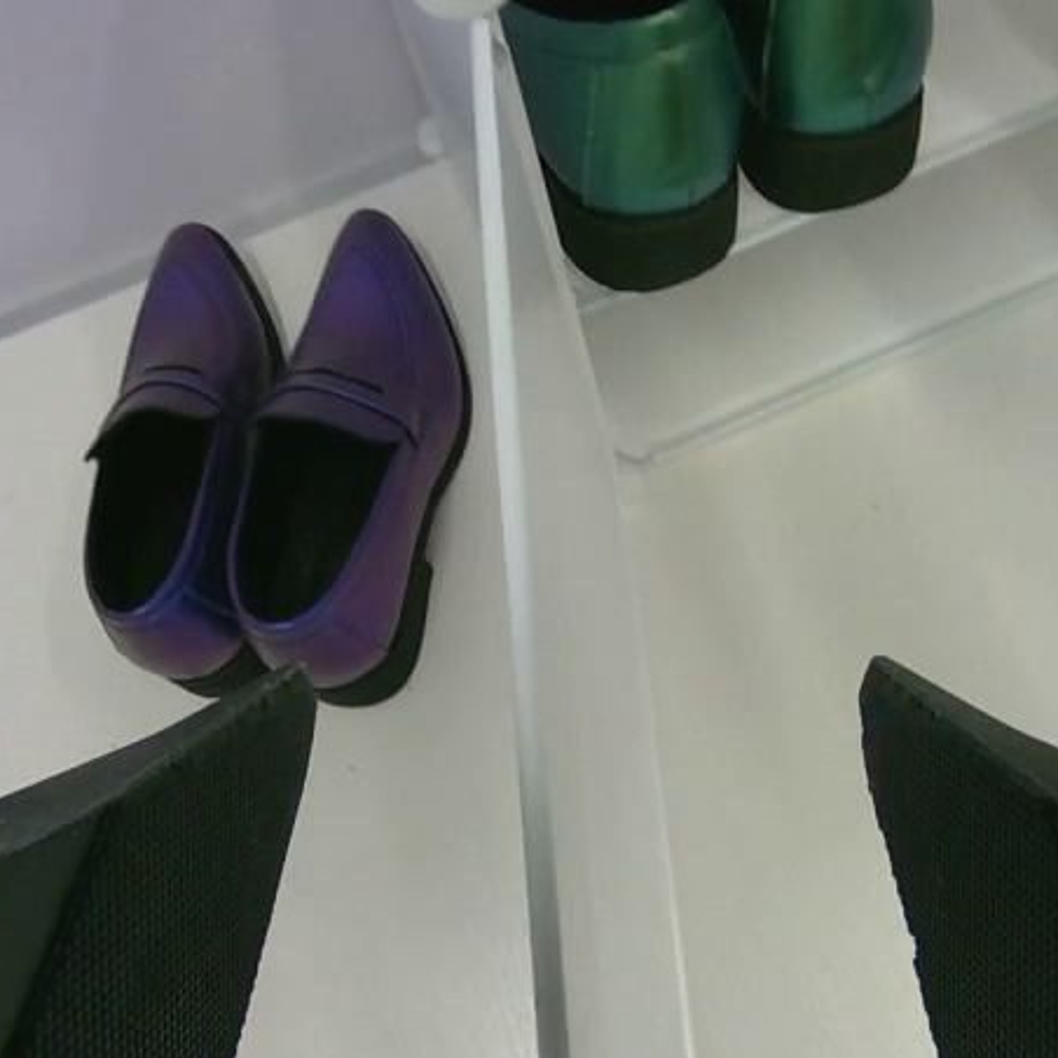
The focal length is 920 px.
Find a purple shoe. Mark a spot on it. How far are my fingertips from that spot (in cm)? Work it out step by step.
Where the fingertips would meet: at (577, 681), depth ~ 14.9 cm
Purple shoe: at (204, 352), depth ~ 51.7 cm
Ahead = object depth - fingertip depth = 51.7 - 14.9 = 36.8 cm
Right of the fingertips ~ -21.6 cm
Down from the fingertips ~ -14.0 cm
Straight-line distance = sqrt(ahead**2 + right**2 + down**2) = sqrt(36.8**2 + (-21.6)**2 + (-14.0)**2) = 44.9 cm
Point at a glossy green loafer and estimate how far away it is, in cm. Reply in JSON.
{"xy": [635, 99], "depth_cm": 32.1}
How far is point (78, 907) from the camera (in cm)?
8.2
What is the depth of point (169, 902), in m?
0.10
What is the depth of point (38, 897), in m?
0.08
